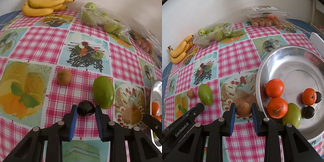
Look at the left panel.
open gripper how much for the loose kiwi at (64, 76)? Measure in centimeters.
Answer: It's about 2.4 cm across.
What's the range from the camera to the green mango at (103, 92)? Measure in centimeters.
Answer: Around 12.4 cm.
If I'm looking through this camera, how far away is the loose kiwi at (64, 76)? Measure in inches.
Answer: 4.8 in from the camera.
